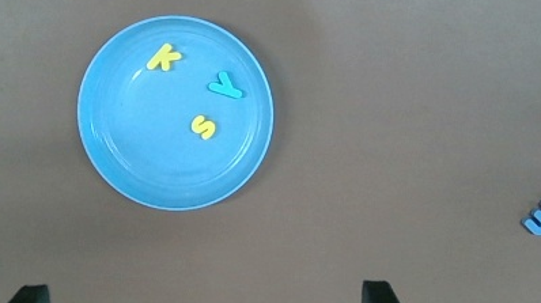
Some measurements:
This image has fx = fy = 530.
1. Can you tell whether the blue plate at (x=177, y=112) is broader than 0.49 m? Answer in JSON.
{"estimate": false}
